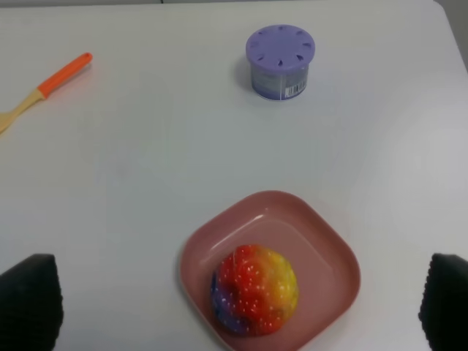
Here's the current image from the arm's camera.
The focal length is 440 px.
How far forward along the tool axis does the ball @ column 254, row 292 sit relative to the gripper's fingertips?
16.2 centimeters.
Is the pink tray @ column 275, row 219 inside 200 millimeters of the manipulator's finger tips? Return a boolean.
False
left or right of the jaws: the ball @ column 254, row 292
Right.
